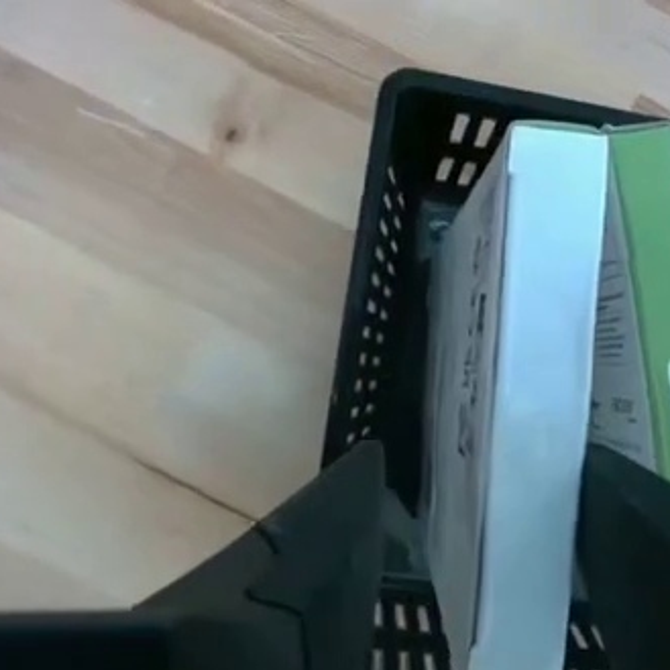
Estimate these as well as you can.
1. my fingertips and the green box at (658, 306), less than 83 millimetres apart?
Yes
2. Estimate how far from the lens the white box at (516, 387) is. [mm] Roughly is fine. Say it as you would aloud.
Ninety-six millimetres
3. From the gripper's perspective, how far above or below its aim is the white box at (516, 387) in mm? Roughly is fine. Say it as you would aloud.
Nineteen millimetres up
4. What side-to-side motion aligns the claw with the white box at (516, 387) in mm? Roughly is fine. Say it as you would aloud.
Three millimetres to the right
